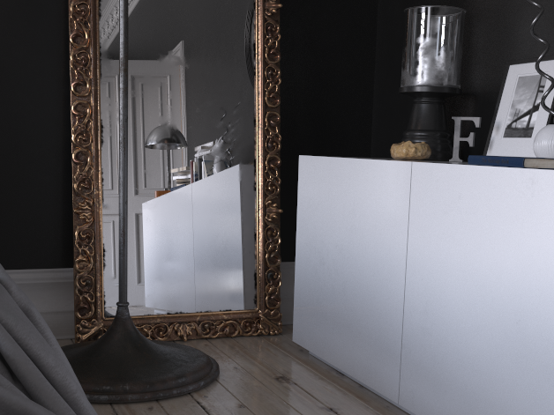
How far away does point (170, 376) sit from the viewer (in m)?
2.87

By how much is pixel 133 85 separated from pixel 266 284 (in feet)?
3.68

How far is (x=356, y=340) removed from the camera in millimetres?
2949

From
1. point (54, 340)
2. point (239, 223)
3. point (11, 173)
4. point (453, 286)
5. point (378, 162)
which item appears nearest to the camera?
point (54, 340)

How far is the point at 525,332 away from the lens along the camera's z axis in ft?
6.78

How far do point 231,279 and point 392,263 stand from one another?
47.8 inches

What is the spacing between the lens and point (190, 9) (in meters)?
3.68

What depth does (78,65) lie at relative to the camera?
11.4ft

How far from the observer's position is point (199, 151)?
3.69 metres

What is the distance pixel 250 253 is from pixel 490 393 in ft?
5.82

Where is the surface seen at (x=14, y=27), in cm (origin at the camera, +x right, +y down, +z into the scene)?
(-113, -77, 348)

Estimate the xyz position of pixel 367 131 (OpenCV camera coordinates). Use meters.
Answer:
(0.48, -0.40, 4.18)

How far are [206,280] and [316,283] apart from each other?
65 cm

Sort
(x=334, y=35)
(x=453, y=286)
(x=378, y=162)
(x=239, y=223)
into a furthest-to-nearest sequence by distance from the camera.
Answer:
1. (x=334, y=35)
2. (x=239, y=223)
3. (x=378, y=162)
4. (x=453, y=286)

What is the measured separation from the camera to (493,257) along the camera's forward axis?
2.20 m

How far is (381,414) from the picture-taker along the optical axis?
2.69 meters

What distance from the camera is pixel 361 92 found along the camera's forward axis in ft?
13.6

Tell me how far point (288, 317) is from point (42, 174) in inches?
55.5

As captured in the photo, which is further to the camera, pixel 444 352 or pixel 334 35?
pixel 334 35

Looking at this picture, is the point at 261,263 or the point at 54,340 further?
the point at 261,263

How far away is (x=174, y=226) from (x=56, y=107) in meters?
0.74

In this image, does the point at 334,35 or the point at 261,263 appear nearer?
the point at 261,263

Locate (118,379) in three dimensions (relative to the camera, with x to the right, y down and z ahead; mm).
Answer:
(-574, 624, 2818)
